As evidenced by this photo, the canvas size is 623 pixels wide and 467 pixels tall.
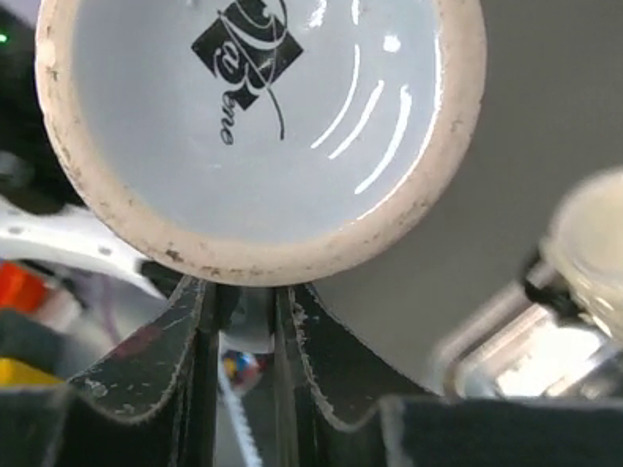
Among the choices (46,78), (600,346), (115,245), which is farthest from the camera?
(115,245)

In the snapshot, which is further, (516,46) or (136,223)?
(516,46)

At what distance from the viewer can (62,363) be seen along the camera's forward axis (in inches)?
32.21

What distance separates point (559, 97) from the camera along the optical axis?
20.94 inches

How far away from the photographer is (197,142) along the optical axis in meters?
0.092

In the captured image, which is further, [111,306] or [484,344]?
[111,306]

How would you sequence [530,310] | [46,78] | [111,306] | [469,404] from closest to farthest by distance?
[469,404] → [46,78] → [530,310] → [111,306]

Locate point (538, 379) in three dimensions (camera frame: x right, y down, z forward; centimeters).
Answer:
(15.2, 9.7, 43.4)

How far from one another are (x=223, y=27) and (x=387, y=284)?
18.71 inches

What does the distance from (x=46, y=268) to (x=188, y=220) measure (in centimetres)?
87.9

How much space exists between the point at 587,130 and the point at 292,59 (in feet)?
1.536

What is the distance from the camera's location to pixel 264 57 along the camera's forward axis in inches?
3.61

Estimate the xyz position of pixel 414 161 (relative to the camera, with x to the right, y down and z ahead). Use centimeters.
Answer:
(1.4, -1.0, 8.9)

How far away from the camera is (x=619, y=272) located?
1.132 feet

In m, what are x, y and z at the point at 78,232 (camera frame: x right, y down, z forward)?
(-0.206, -0.001, 0.533)

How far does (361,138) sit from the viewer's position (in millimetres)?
92

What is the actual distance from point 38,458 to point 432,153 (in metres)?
0.069

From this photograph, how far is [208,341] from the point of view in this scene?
0.309ft

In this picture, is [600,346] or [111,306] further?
[111,306]

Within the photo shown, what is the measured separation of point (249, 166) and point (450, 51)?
0.033 meters

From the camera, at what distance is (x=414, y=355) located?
50.3 centimetres

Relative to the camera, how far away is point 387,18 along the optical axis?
88mm

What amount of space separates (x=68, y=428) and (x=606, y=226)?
14.76 inches
